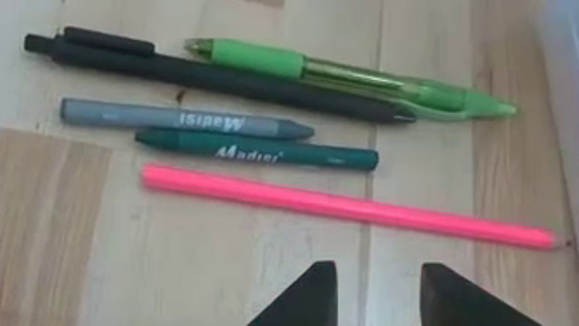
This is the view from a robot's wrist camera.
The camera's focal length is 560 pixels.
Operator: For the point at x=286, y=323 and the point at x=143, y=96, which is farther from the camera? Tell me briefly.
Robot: Looks like the point at x=143, y=96.
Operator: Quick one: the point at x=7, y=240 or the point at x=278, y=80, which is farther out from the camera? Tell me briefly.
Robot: My answer is the point at x=278, y=80.
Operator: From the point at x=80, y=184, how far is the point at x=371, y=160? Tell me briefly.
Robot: My estimate is 10.5 centimetres.
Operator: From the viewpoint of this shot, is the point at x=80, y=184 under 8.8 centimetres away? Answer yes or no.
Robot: no
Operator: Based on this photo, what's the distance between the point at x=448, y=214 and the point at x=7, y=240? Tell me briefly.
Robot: The distance is about 15.5 centimetres.
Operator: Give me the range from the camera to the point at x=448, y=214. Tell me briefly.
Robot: 21.8 centimetres from the camera.
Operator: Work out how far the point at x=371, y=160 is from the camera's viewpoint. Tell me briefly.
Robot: Close to 21.8 centimetres.
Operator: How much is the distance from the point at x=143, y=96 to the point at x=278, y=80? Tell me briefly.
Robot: roughly 5.1 centimetres
